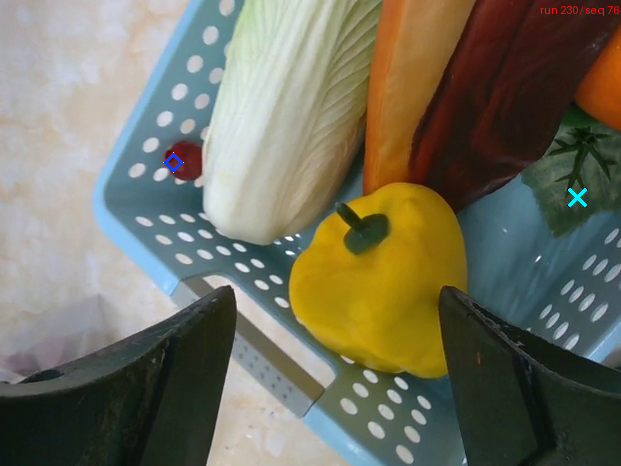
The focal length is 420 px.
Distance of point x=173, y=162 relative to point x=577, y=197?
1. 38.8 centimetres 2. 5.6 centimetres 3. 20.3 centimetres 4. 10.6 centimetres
3
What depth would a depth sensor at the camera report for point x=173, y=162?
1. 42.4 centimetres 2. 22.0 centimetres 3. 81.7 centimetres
2
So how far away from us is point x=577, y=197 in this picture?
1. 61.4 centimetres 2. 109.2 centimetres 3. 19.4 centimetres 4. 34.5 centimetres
3
